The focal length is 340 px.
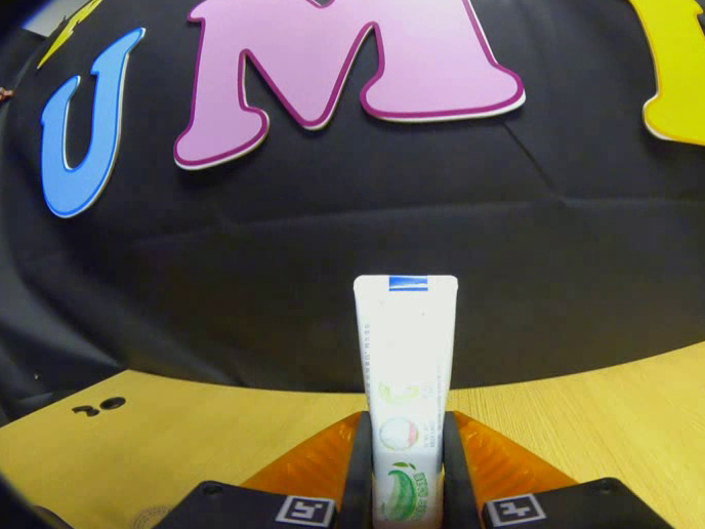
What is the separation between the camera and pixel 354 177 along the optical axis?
0.288m

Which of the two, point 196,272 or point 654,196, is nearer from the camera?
point 654,196

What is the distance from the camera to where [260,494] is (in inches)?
2.58

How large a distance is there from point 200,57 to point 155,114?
94 millimetres

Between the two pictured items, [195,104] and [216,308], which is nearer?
[195,104]

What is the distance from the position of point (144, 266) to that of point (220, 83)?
278 mm

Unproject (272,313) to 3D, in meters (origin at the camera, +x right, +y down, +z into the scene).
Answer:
(-0.093, 0.062, 0.366)

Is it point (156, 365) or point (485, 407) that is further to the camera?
point (156, 365)

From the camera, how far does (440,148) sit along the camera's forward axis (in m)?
0.264

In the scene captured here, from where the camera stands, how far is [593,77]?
0.671 feet

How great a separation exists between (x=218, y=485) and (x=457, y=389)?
1.109ft

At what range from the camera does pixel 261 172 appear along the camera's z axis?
303 mm

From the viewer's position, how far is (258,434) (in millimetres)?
317

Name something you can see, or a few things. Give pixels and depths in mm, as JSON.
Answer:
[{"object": "white toothpaste tube", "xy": [405, 351], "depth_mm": 113}]

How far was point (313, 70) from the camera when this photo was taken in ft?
0.854

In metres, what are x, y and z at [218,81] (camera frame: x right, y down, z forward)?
(-0.152, -0.217, 0.279)

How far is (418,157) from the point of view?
0.271 m

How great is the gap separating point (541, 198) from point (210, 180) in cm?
33.0
